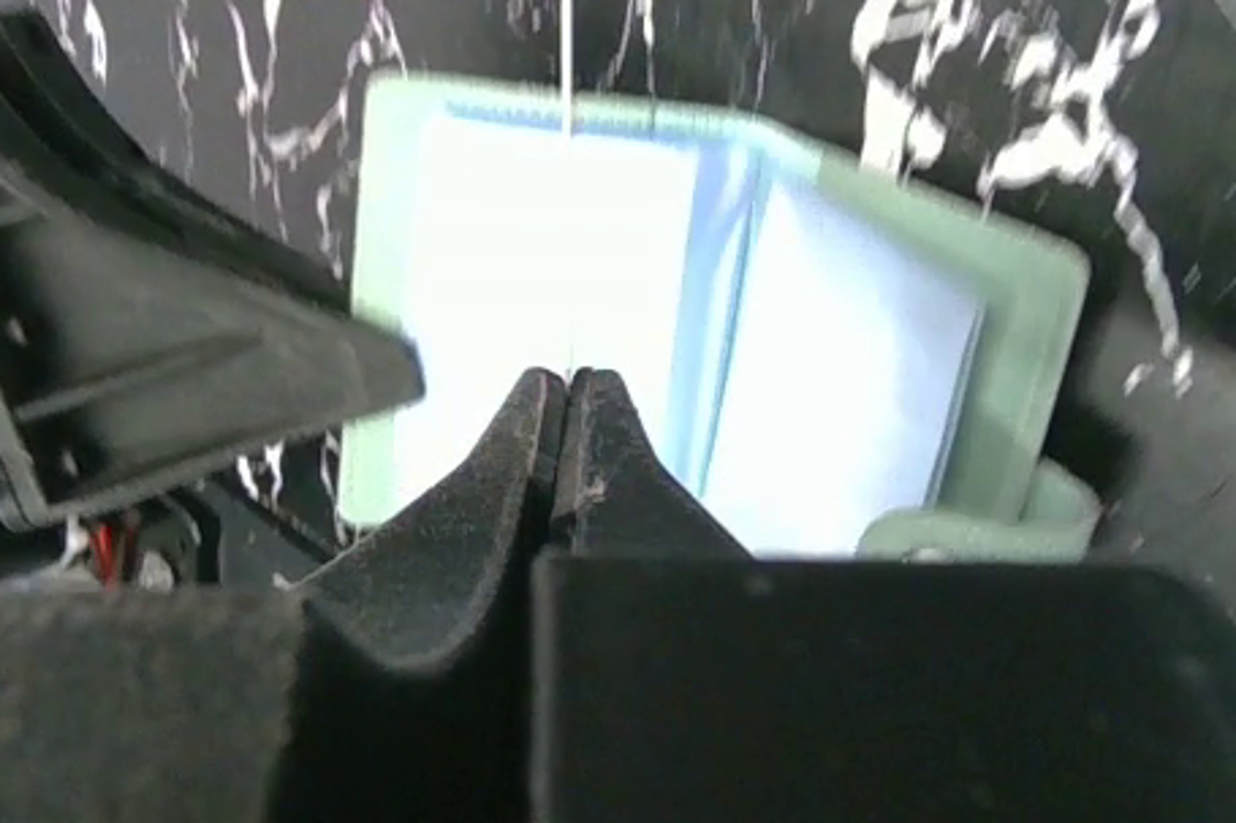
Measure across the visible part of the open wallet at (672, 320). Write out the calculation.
True size ≈ 14.4 cm
Edge pixels: (361, 298), (1065, 349)
Size in the image = √((1065 - 361)² + (349 - 298)²) = 706 px
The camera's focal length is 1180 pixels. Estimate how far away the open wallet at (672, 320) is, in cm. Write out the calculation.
Distance = focal length × true size / size in the image = 1180 × 14.4 / 706 = 24.1 cm
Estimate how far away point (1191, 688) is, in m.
0.032
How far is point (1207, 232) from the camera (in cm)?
19.8
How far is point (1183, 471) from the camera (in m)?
0.209
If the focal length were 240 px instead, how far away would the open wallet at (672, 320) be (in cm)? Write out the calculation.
Distance = focal length × true size / size in the image = 240 × 14.4 / 706 = 4.9 cm
